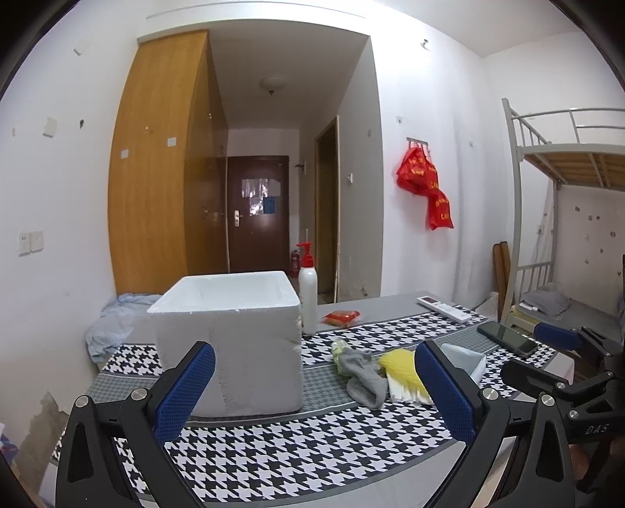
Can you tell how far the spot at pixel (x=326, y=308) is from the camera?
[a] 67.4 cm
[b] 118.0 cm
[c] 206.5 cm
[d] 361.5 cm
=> [a] 67.4 cm
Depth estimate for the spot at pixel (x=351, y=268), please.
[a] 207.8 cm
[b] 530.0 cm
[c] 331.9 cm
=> [a] 207.8 cm
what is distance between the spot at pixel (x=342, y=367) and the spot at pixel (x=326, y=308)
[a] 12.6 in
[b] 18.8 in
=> [a] 12.6 in
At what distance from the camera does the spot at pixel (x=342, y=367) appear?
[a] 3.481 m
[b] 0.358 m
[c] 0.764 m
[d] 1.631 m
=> [b] 0.358 m
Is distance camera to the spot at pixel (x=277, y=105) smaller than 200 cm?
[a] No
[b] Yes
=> [a] No
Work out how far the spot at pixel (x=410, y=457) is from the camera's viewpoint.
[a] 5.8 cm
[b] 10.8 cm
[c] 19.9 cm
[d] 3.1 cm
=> [c] 19.9 cm
